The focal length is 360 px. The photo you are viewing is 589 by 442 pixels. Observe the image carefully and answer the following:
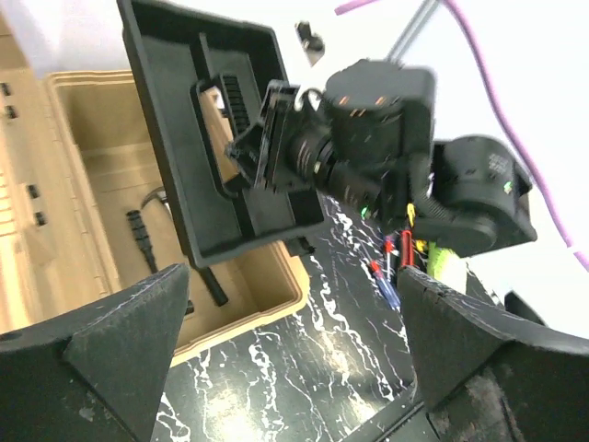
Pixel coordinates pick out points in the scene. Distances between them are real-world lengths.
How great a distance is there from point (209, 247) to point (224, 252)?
0.042 m

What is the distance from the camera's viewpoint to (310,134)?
12.26 inches

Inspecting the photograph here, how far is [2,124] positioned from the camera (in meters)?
0.297

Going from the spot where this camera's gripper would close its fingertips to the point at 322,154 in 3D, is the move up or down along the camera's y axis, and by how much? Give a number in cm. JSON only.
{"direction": "up", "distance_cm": 7.8}

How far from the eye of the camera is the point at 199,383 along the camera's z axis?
553 mm

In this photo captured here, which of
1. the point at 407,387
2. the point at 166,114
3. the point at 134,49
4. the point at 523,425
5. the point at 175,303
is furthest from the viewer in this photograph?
the point at 407,387

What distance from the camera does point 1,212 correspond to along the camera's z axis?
191mm

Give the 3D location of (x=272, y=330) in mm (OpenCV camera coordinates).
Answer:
(-41, 186, 632)

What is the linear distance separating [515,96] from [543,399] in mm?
863

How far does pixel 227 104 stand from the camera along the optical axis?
40.3 cm

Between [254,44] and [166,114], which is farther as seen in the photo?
[254,44]

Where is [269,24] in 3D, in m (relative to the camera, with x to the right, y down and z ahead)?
(-0.050, -0.377, 0.671)

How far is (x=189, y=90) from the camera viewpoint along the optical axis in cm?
42.8

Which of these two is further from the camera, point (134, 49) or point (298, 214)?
point (298, 214)

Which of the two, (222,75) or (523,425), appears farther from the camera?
(222,75)

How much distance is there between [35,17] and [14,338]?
1.890ft

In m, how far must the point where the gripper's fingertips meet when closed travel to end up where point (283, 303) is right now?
0.395

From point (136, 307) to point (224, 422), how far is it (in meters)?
0.523

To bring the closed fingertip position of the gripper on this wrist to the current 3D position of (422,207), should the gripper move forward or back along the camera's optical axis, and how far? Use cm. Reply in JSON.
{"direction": "forward", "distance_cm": 10.1}

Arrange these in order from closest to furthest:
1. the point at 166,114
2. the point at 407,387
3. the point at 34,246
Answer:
the point at 34,246, the point at 166,114, the point at 407,387

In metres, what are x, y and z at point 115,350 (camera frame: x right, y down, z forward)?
(-0.046, 0.032, 0.091)

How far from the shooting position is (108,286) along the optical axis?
410 millimetres

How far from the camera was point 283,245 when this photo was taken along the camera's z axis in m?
0.517

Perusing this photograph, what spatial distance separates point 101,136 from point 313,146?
494 millimetres

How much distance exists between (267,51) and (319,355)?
19.73 inches

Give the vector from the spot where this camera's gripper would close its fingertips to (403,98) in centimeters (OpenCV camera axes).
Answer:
(6.4, -9.2, 5.8)

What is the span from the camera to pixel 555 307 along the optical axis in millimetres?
817
